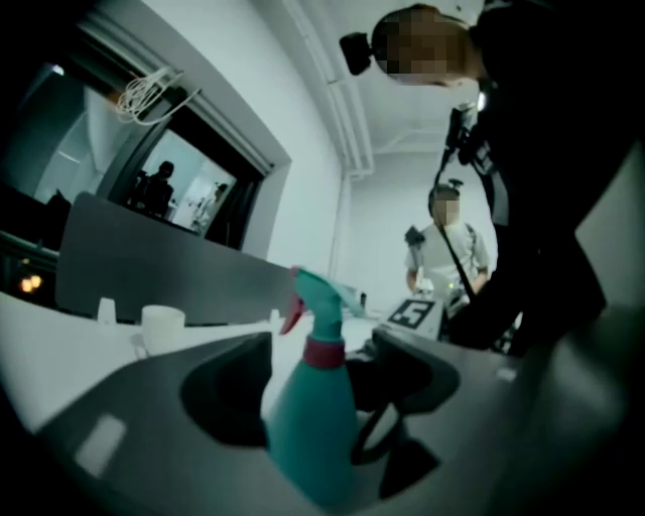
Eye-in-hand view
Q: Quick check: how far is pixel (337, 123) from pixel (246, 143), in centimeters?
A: 126.6 centimeters
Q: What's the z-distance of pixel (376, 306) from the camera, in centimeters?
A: 185.7 centimeters
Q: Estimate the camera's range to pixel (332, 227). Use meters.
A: 1.817 meters
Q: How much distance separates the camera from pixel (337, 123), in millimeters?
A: 1435 millimeters
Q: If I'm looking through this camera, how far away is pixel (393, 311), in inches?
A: 7.8 inches
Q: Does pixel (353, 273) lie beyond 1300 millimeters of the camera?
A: Yep
